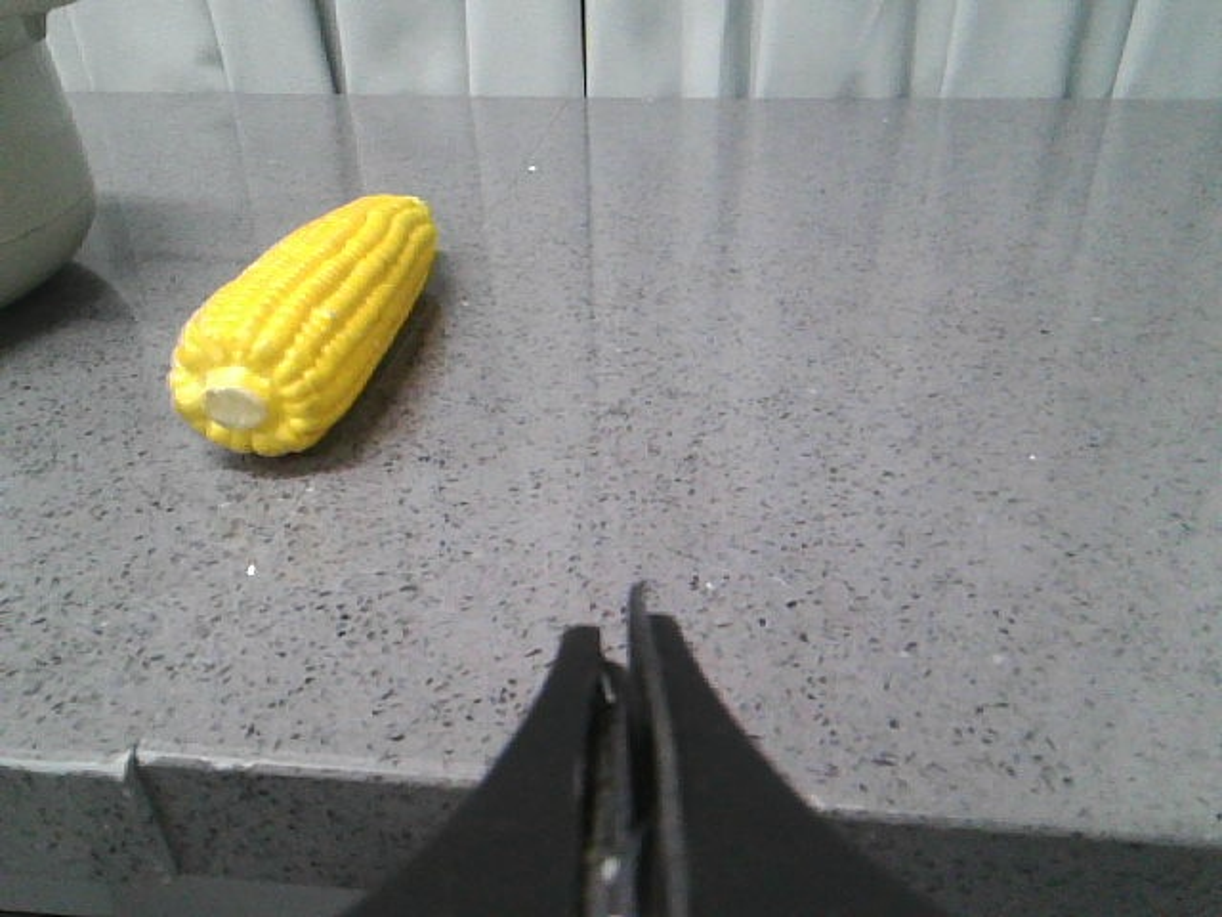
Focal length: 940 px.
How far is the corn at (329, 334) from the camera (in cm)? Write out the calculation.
True size: about 5.2 cm
Endpoints: (253, 262), (373, 375)
Size in pixels = sqrt((373 - 253)^2 + (375 - 262)^2) = 165 px
Depth = focal length * true size / size in pixels = 940 * 5.2 / 165 = 29.6 cm
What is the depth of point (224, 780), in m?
0.193
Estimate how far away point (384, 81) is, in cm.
74.8
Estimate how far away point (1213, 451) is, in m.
0.283
